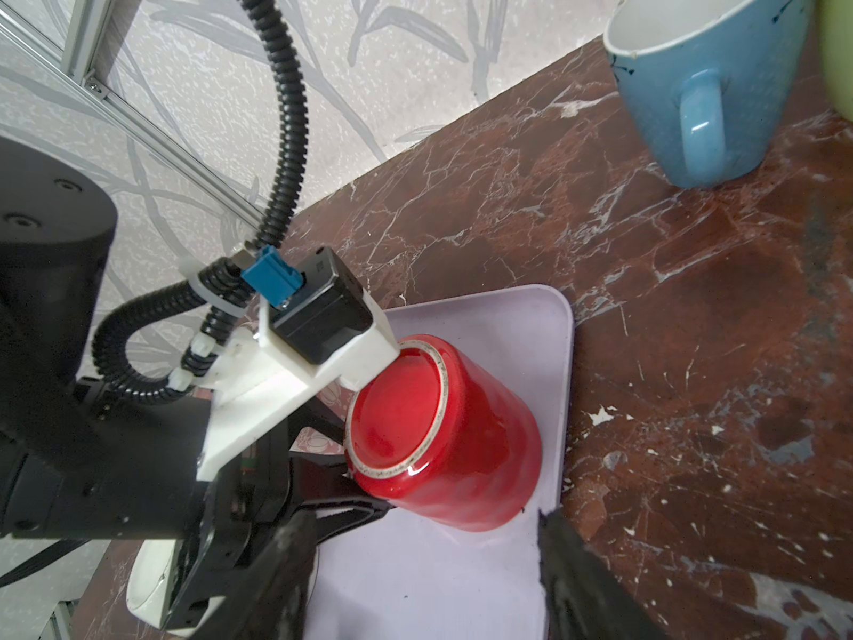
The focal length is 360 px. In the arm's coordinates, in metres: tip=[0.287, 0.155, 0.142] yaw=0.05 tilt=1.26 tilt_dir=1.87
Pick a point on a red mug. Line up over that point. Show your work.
Red mug: at (455, 444)
Where the gripper would land: (584, 582)
Gap right in the picture ≈ -0.016 m
Gap up in the picture ≈ 0.041 m
Picture right, in the arm's axes = (cos(yaw), sin(yaw)) = (cos(0.05), sin(0.05)) = (0.999, 0.050)
Picture up, in the arm's axes = (-sin(yaw), cos(yaw)) = (-0.050, 0.999)
Move = gap right * picture right + gap up * picture up = -0.016 * (0.999, 0.050) + 0.041 * (-0.050, 0.999) = (-0.018, 0.040) m
New position = tip + move = (0.287, 0.155) + (-0.018, 0.040) = (0.269, 0.195) m
Distance to move = sqrt((-0.018)^2 + 0.040^2) = 0.044 m
Lined up before moving (within 0.02 m)? 0.044 >= 0.02, so no
